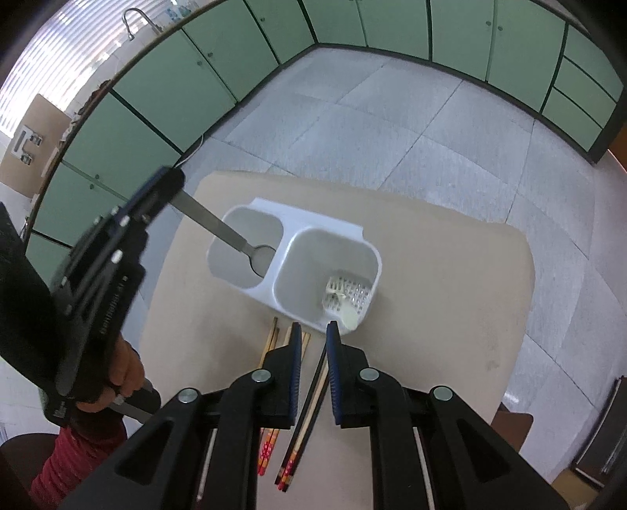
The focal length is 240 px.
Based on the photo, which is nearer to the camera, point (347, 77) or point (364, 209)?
point (364, 209)

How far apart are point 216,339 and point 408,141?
1031mm

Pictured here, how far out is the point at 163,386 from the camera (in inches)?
13.17

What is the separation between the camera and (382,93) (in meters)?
1.01

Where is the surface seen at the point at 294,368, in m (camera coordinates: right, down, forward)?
(-0.007, 0.037, 0.082)

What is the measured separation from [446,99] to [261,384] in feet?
4.71

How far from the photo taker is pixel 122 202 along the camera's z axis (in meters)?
1.09

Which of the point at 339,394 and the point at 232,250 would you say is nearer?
the point at 339,394

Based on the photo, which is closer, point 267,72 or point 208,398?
point 208,398

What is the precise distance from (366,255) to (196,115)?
59.54 inches

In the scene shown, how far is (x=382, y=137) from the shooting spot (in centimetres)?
93.2

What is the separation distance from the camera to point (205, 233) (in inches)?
15.14

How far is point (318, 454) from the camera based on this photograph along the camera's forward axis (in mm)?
243

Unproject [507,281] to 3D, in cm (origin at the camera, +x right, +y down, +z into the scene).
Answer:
(24.7, 1.9, 23.1)

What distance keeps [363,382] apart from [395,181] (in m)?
0.93

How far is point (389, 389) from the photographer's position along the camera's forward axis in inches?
2.53

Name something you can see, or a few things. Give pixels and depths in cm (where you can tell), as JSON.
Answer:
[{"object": "white two-compartment holder", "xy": [321, 239], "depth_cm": 19.3}, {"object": "cream plastic fork", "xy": [347, 314]}, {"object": "red sleeve", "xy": [77, 460]}, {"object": "beige table", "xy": [451, 294], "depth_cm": 25.3}]

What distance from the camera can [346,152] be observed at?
959 mm
